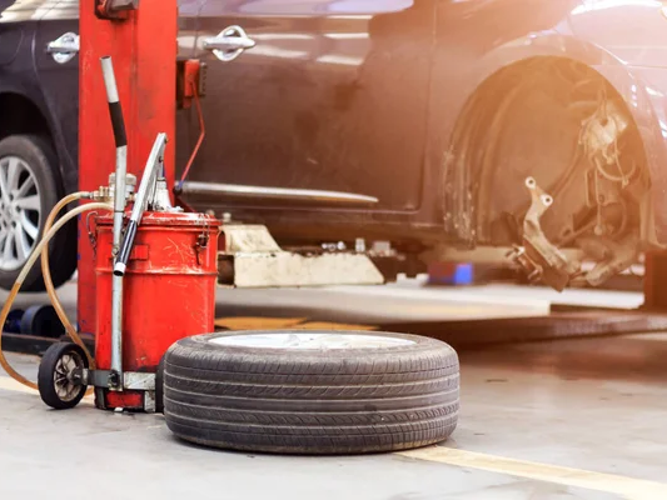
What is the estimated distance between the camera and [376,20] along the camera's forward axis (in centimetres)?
736

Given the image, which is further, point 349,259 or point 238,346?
point 349,259

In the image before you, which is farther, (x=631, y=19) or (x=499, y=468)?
(x=631, y=19)

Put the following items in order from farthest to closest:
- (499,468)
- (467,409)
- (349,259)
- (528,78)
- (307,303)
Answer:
1. (307,303)
2. (349,259)
3. (528,78)
4. (467,409)
5. (499,468)

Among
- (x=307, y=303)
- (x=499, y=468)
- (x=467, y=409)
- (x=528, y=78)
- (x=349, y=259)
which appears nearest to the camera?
(x=499, y=468)

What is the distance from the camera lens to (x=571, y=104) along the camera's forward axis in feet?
23.5

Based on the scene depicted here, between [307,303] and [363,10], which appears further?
[307,303]

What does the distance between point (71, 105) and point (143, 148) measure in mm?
2177

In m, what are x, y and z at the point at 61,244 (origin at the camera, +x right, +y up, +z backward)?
(-1.27, 0.03, -8.63)

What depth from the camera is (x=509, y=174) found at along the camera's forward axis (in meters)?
7.43

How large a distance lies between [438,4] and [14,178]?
2657 mm

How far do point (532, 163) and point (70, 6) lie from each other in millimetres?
2366

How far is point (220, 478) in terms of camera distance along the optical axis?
420 centimetres

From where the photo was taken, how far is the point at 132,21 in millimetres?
6238

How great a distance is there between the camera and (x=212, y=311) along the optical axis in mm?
5742

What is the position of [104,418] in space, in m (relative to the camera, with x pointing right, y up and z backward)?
(-0.67, -0.49, -5.42)

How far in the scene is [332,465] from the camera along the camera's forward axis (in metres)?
4.46

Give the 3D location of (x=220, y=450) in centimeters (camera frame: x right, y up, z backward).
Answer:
(-29, -51, -472)

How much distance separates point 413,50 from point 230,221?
1414 mm

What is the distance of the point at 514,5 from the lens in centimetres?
687

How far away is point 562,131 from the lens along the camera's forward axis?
7.31 meters

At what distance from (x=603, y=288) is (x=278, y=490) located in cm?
1455

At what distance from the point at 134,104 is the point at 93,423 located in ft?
4.85
